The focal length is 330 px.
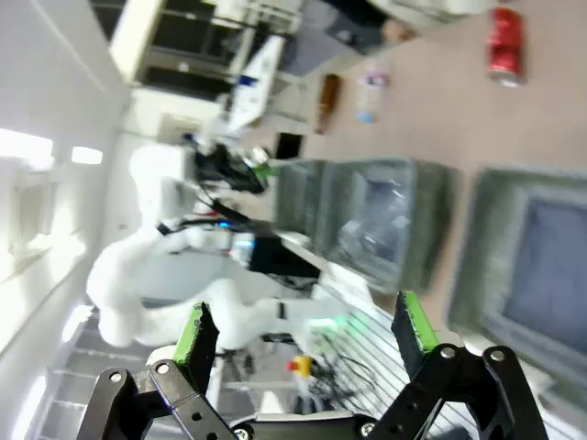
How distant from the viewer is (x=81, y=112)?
3.124 meters

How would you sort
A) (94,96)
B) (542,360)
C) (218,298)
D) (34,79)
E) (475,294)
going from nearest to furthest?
(542,360)
(475,294)
(218,298)
(34,79)
(94,96)

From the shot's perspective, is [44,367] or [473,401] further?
[44,367]

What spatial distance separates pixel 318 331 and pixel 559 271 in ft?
2.451

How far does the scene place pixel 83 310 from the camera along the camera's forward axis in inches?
172.28

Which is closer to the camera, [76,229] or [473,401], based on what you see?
[473,401]

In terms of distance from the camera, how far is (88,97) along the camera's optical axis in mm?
3207

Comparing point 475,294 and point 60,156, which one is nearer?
point 475,294

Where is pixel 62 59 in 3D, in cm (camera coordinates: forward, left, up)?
(227.9, 207.5, 157.3)

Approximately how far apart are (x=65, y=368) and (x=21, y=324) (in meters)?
1.438

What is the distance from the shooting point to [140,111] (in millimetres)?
4769

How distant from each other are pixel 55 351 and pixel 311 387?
369.4 centimetres

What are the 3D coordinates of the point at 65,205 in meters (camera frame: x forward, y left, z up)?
(3.196, 2.518, 0.274)

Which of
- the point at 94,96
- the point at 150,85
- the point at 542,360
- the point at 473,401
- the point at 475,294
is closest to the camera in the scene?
the point at 473,401

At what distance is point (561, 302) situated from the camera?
0.919 ft

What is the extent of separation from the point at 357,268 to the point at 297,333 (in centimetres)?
40.9

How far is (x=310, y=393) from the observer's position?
100.7cm

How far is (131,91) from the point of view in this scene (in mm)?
4675

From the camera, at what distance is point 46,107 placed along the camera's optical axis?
2.251 metres

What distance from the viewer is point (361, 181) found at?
696 millimetres

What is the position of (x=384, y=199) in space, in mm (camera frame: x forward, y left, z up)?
(654, -194, 62)

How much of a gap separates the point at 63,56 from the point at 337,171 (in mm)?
3067

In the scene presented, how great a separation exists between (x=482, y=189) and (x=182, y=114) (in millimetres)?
5291
